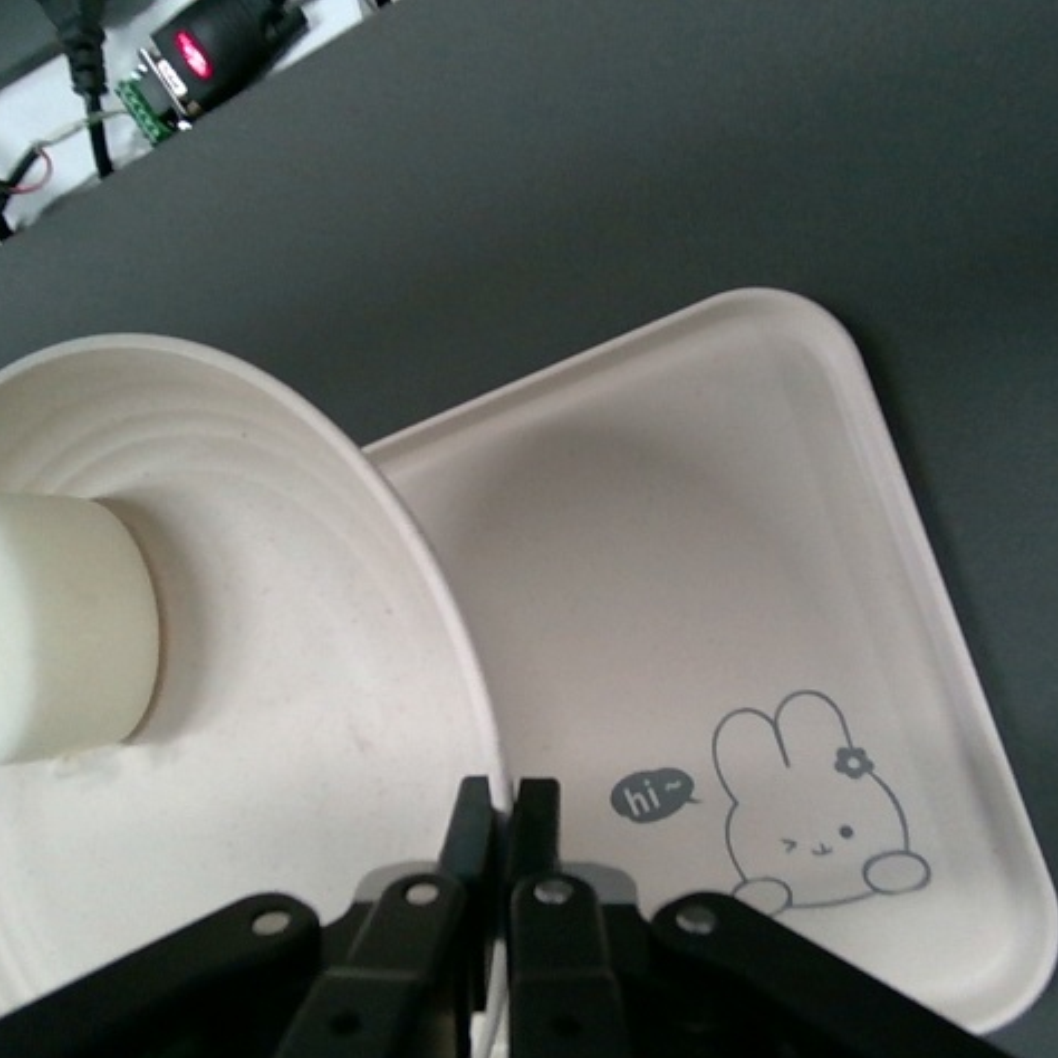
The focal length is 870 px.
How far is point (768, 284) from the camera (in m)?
0.268
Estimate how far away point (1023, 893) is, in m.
0.233
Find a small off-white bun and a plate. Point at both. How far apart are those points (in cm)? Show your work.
Small off-white bun: at (23, 590), depth ~ 17.5 cm
Plate: at (302, 751), depth ~ 19.0 cm
Gap across the image ~ 6.4 cm
Depth gap = 19.0 - 17.5 = 1.5 cm
Total distance = sqrt(gap across the image**2 + depth gap**2) = sqrt(6.4**2 + 1.5**2) = 6.6 cm
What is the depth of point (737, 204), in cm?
27.3
